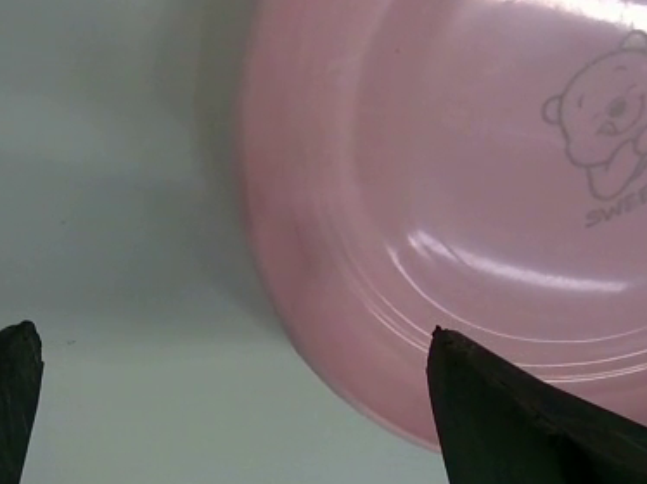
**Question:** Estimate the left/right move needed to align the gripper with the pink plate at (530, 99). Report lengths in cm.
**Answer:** Close to 7.3 centimetres to the right.

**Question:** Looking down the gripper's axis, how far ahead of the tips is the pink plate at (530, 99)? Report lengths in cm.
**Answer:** 5.7 centimetres in the pointing direction.

